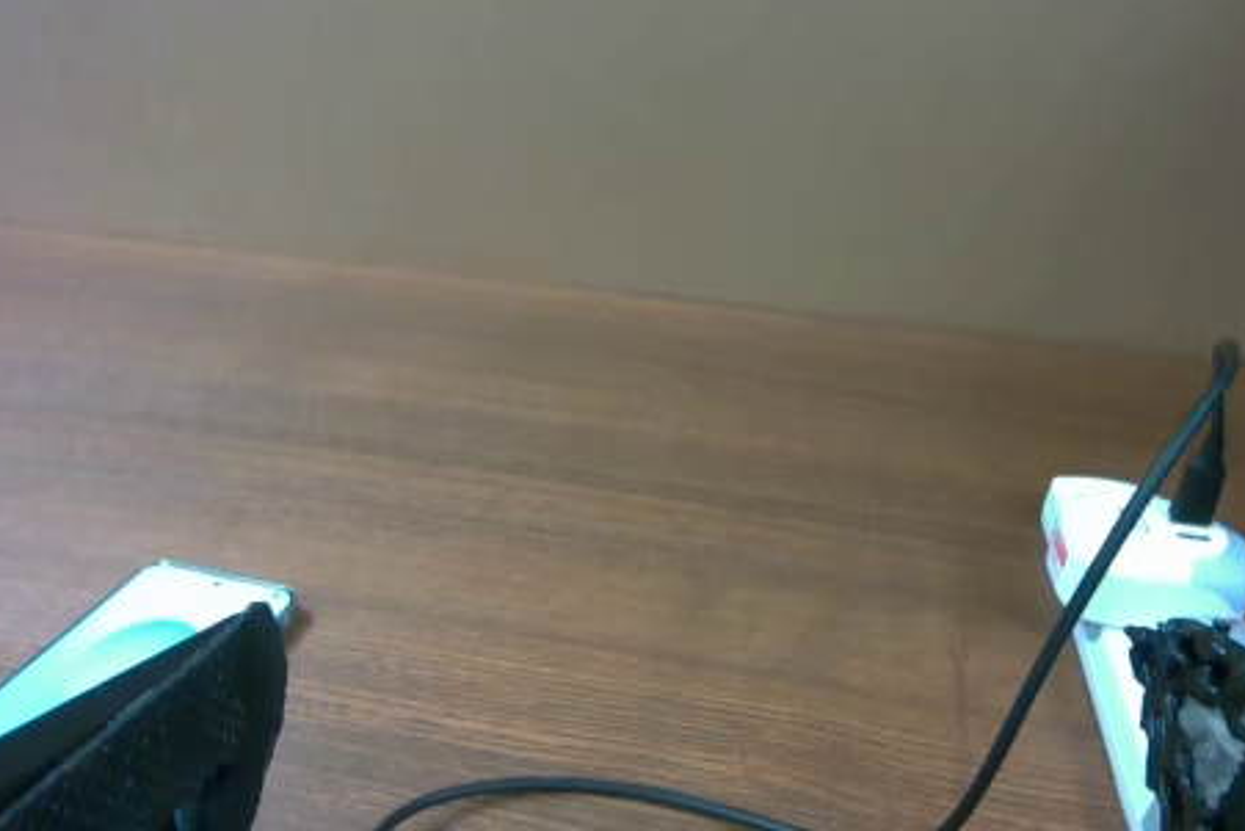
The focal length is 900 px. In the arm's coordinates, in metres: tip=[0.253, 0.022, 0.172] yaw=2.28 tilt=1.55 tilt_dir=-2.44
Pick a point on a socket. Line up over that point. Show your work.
Socket: at (1141, 581)
Where the gripper would land: below the picture
Gap right in the picture ~ 0.167 m
Gap up in the picture ~ 0.189 m
Picture right, in the arm's axes = (cos(yaw), sin(yaw)) = (cos(2.28), sin(2.28)) = (-0.651, 0.759)
Picture up, in the arm's axes = (-sin(yaw), cos(yaw)) = (-0.759, -0.651)
Move = gap right * picture right + gap up * picture up = 0.167 * (-0.651, 0.759) + 0.189 * (-0.759, -0.651) = (-0.252, 0.004) m
New position = tip + move = (0.253, 0.022) + (-0.252, 0.004) = (0.001, 0.026) m
Length of the move = sqrt((-0.252)**2 + 0.004**2) = 0.252 m
Already lined up (within 0.02 m)? 0.252 >= 0.02, so no
